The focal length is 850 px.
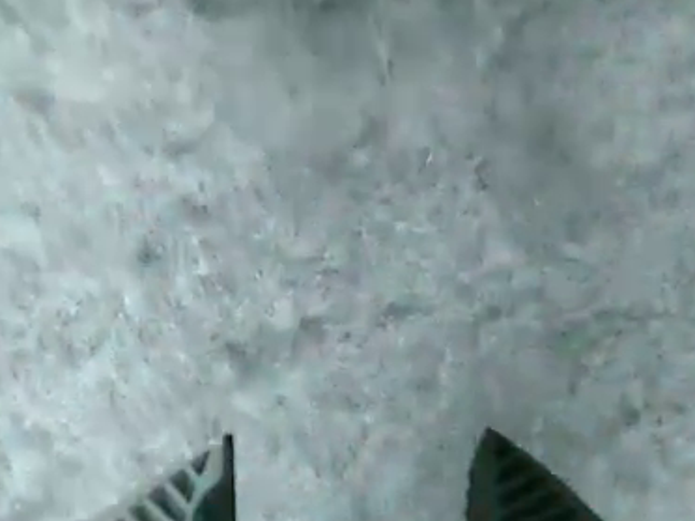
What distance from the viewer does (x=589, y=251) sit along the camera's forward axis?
0.632ft

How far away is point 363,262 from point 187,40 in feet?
0.199

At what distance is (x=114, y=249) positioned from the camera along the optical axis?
18.3 cm

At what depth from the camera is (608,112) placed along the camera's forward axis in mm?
177

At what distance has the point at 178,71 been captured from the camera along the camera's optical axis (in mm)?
166

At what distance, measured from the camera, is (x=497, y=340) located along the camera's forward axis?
0.670ft

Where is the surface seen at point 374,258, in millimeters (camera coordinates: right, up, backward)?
(6, 0, -190)

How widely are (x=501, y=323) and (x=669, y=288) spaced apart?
0.125 ft

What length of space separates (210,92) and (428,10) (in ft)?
0.145

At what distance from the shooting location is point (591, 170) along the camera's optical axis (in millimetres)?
183

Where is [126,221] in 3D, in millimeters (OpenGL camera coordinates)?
(-48, 8, -181)

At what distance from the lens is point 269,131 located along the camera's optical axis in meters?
0.174

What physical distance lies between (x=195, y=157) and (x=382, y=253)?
4.6cm

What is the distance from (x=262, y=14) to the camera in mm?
161

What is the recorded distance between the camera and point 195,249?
0.185 metres

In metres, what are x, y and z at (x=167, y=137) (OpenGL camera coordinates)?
(-0.037, 0.025, -0.173)

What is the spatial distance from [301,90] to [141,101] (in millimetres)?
32
